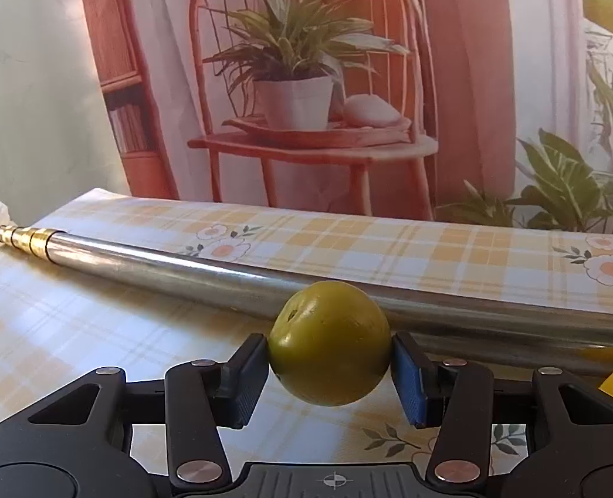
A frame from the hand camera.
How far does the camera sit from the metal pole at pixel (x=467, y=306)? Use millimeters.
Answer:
It's roughly 179 millimeters from the lens.
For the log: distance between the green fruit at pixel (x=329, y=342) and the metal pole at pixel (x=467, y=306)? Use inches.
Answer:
3.2 inches
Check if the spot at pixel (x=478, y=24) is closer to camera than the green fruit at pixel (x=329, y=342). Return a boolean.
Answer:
False
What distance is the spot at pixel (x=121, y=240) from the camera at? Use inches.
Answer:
14.7 inches.
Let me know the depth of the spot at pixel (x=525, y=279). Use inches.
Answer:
I'd say 9.1 inches.
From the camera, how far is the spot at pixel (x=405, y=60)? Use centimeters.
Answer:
I'd say 53.3 centimeters.
